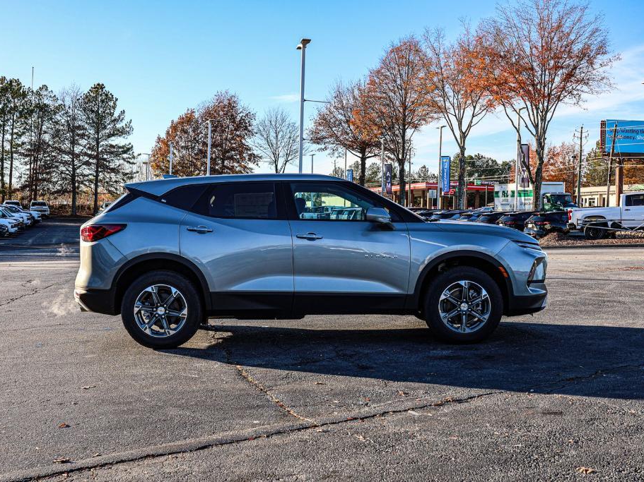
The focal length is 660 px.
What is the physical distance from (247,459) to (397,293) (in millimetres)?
3243

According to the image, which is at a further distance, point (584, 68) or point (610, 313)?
point (584, 68)

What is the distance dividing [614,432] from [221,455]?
2404mm

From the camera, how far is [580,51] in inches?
1187

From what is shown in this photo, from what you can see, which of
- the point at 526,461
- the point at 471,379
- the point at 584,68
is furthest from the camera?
the point at 584,68

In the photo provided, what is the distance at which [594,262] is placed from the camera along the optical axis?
17691mm

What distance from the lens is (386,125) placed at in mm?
44328

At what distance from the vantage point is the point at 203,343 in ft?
22.9

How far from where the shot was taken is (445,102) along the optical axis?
39.5 meters

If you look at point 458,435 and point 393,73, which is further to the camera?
point 393,73

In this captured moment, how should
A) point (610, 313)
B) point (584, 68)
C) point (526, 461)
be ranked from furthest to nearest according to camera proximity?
point (584, 68)
point (610, 313)
point (526, 461)

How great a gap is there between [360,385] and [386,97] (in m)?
39.0

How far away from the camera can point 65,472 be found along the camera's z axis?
3.49 m

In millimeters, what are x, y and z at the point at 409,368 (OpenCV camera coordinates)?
(771, 1119, 5794)

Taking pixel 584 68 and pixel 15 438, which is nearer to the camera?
pixel 15 438

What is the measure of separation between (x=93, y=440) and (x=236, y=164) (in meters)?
59.3

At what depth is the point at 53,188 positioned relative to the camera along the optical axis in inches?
2910

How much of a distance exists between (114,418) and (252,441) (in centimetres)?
105

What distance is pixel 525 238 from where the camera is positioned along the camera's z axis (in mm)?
7043

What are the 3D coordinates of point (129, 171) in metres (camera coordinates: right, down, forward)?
(-22.36, -8.14, 76.71)

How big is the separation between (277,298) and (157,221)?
1.43 metres

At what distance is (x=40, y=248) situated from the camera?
91.5 ft

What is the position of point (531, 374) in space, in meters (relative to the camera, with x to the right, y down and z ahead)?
(1.75, 1.12, 5.51)
